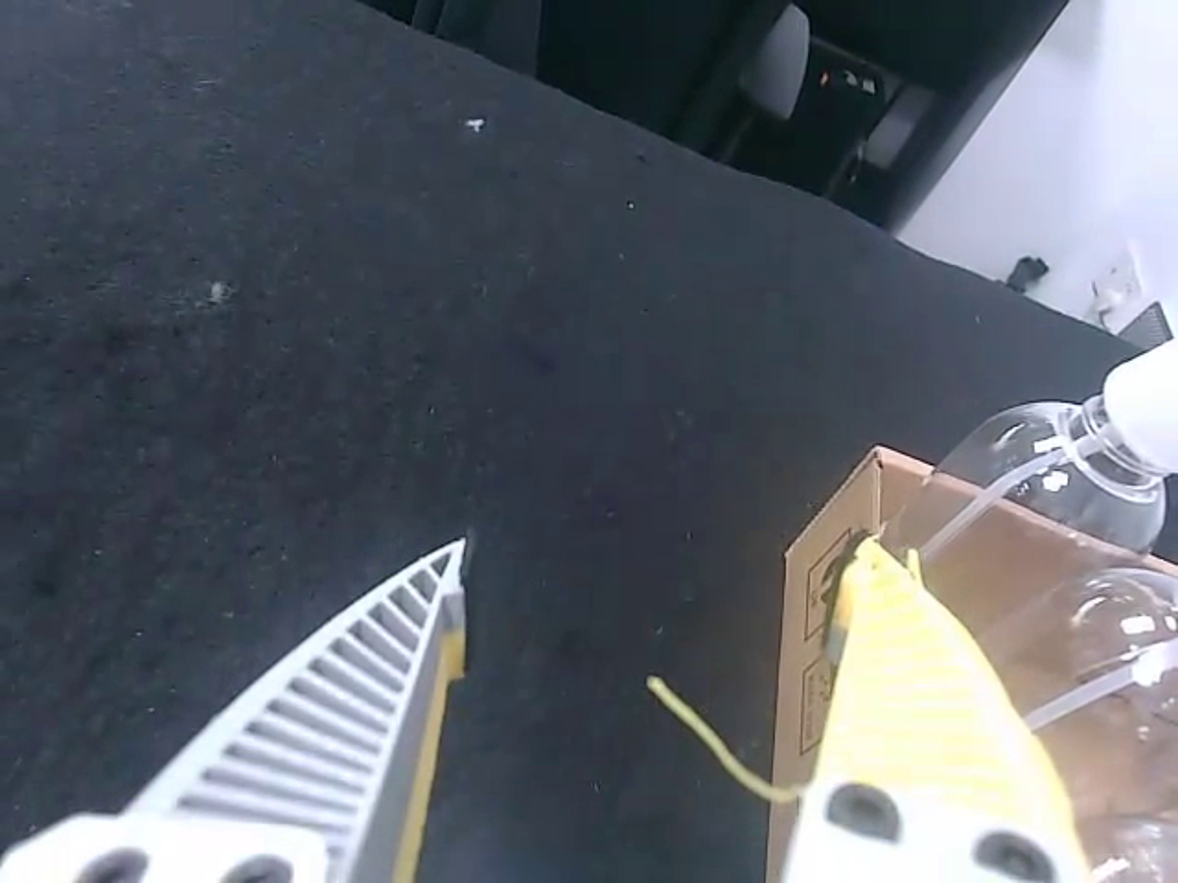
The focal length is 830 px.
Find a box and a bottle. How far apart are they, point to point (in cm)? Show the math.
Box: at (1027, 552), depth ≈ 16.7 cm
Bottle: at (1070, 473), depth ≈ 16.2 cm
Gap across the image ≈ 1.7 cm
Depth gap = 16.7 − 16.2 = 0.5 cm
Total distance = √(gap across the image² + depth gap²) = √(1.7² + 0.5²) = 1.8 cm
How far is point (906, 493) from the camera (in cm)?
21.0
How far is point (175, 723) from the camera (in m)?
0.176
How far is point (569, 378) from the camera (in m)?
0.278
